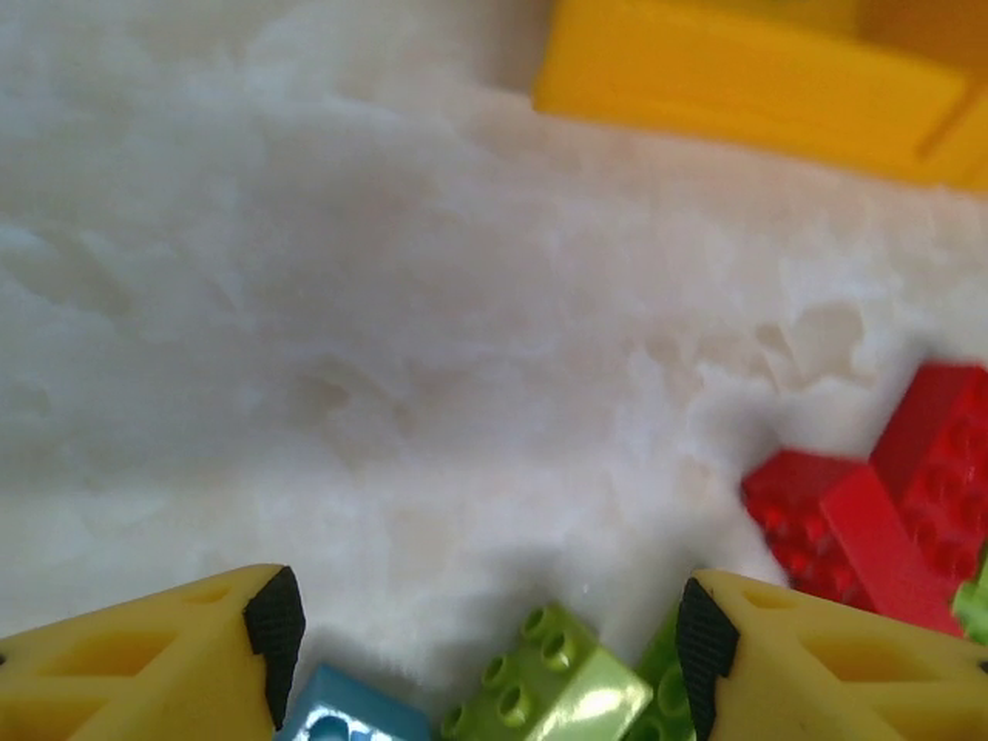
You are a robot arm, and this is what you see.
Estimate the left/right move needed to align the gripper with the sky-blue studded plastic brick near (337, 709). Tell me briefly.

Maybe 3.6 cm to the left.

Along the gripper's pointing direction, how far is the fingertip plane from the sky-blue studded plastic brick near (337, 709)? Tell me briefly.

Something like 2.5 cm.

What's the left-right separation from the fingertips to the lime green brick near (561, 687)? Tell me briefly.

It's 1.7 cm to the right.

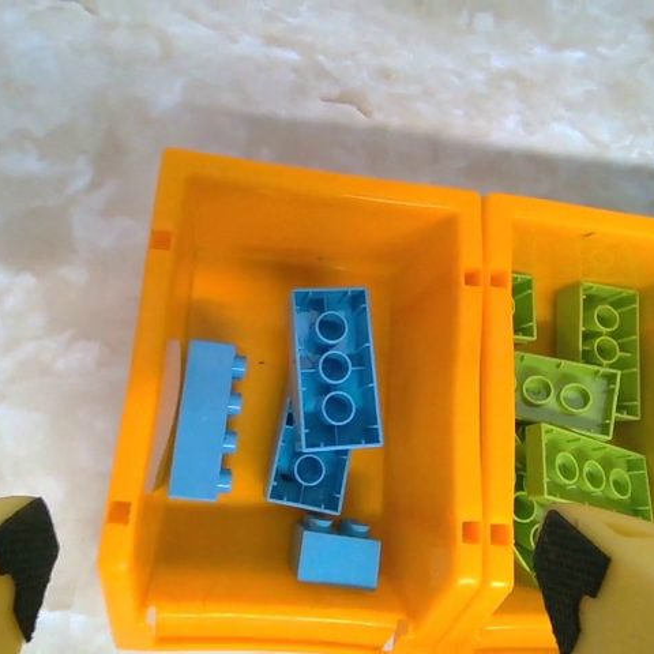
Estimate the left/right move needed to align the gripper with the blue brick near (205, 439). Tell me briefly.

Maybe 3.5 cm to the left.

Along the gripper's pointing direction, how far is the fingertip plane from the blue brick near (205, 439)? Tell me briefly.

Something like 10.4 cm.

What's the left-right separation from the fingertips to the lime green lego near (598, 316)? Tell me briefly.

It's 15.4 cm to the right.

